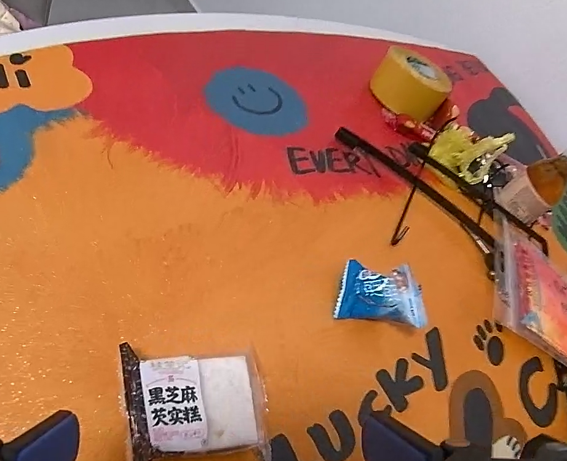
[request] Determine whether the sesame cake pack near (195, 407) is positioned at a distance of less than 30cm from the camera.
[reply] Yes
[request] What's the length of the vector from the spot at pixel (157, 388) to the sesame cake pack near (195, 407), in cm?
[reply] 2.2cm
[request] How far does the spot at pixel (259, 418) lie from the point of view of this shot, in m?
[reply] 0.233m
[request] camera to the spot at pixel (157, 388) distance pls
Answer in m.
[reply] 0.206m
